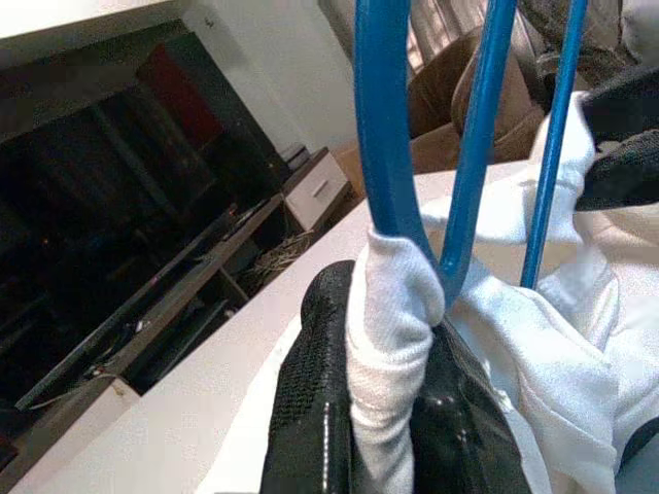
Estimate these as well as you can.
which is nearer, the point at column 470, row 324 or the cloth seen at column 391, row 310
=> cloth seen at column 391, row 310
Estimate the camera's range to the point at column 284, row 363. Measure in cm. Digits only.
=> 6.9
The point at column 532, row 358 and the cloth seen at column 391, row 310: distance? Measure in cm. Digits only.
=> 5.4
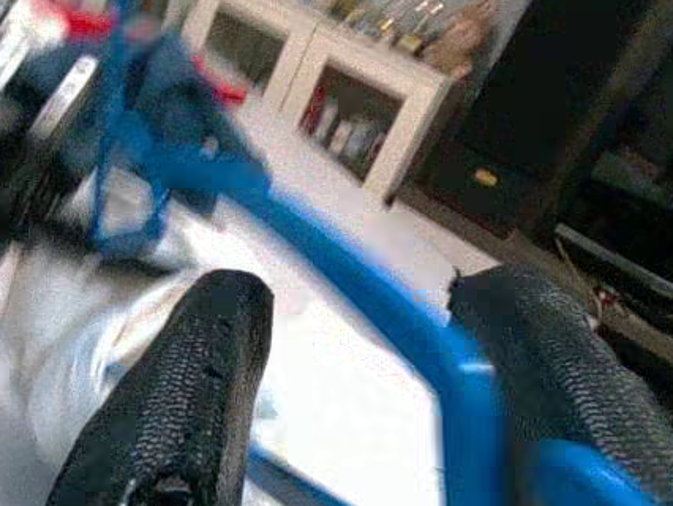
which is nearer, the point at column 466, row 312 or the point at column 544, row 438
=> point at column 544, row 438
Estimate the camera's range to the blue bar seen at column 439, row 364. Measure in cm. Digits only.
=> 7.5
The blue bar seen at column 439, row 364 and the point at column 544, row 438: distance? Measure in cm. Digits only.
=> 1.5
